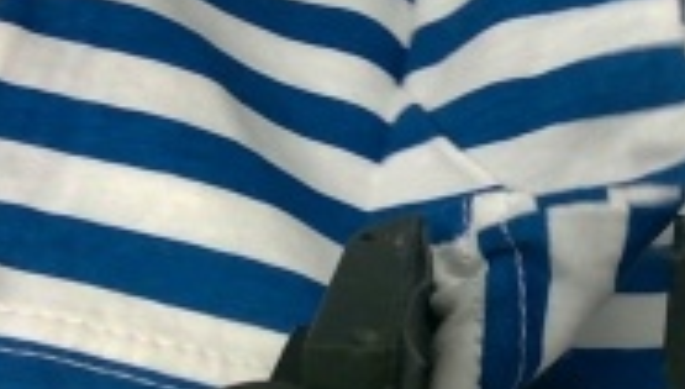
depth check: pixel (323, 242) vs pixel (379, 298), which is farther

pixel (323, 242)

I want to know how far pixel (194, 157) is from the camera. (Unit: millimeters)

152 mm

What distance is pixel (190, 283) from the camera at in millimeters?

141 mm

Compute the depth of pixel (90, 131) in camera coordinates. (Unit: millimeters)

159 mm

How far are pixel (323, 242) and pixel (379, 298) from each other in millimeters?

64 mm

